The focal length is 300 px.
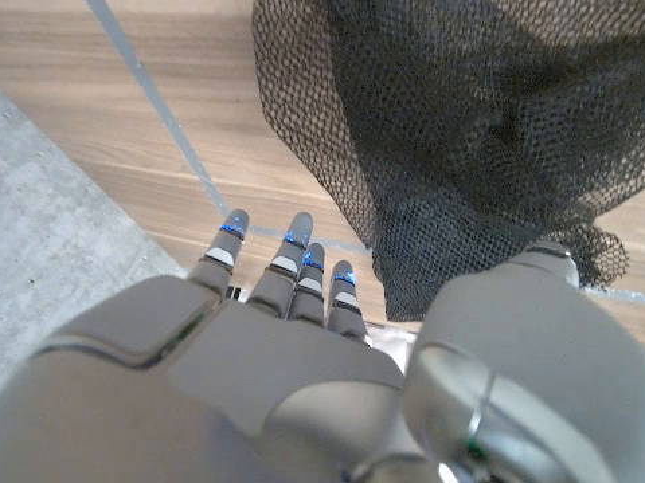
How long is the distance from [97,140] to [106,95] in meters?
0.088

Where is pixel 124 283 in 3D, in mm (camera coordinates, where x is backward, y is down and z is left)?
(-534, 71, 354)

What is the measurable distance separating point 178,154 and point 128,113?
0.057m

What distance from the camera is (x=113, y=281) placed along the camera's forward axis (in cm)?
51.5

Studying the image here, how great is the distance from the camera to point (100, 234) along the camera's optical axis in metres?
0.479

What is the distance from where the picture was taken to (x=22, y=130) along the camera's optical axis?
367mm

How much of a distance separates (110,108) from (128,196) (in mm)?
176

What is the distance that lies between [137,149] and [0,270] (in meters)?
0.221

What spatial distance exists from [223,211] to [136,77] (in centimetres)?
17.7

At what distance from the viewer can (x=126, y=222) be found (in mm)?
520

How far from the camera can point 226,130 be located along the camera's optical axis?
294 mm

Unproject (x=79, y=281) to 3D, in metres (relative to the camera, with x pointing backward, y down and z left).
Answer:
(-0.460, 0.057, 0.373)

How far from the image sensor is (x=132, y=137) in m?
0.342

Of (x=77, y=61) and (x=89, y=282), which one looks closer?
(x=77, y=61)

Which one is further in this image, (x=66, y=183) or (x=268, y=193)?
(x=66, y=183)

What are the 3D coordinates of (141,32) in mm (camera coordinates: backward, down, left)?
(-237, -149, 140)

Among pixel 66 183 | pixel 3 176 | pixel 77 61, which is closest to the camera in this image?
pixel 77 61

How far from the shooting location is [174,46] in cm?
23.9

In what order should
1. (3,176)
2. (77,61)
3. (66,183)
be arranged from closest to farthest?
(77,61)
(3,176)
(66,183)

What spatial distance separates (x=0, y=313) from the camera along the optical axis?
0.373m

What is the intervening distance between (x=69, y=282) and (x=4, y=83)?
0.807ft

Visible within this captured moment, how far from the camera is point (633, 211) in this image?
9.19 inches

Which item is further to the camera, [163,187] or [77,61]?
[163,187]
